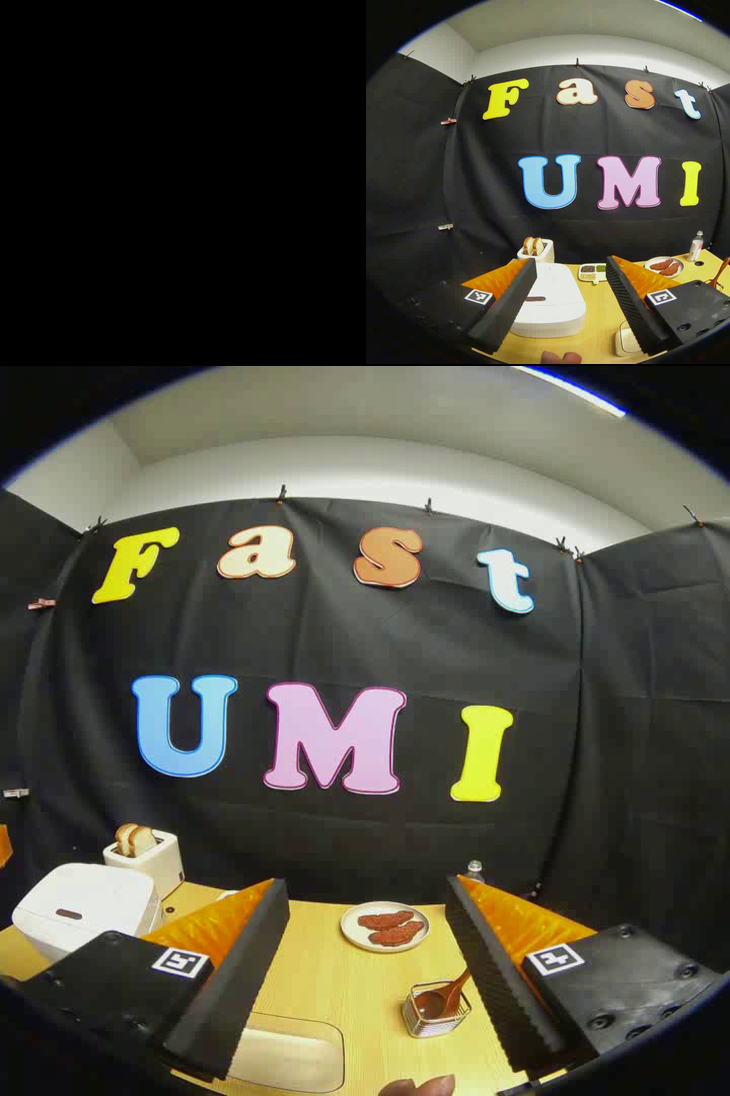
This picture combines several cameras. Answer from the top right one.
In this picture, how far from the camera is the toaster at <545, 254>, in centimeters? 63.4 centimeters
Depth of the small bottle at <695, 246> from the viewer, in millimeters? 471 millimeters
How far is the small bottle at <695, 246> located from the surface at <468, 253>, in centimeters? 128.1 centimeters
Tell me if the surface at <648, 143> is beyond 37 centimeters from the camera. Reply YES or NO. YES
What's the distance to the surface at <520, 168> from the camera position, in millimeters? 840 millimeters
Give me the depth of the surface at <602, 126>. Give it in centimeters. 77.8 centimeters
